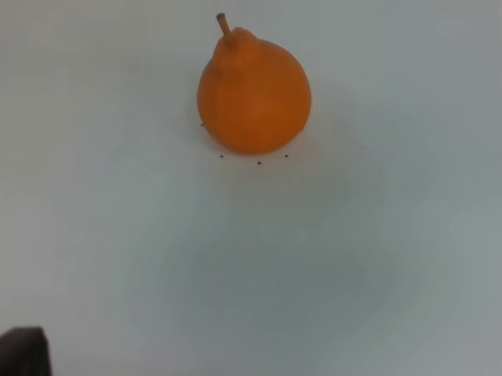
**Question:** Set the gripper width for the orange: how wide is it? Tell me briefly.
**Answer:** The orange: about 76mm.

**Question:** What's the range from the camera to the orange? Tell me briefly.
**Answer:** Approximately 440mm.

